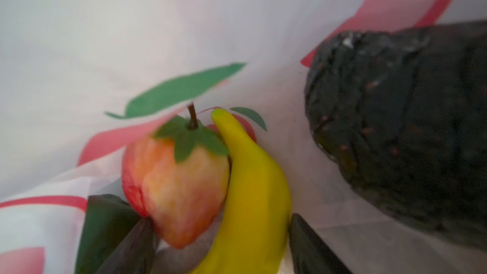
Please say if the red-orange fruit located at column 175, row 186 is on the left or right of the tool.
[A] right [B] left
B
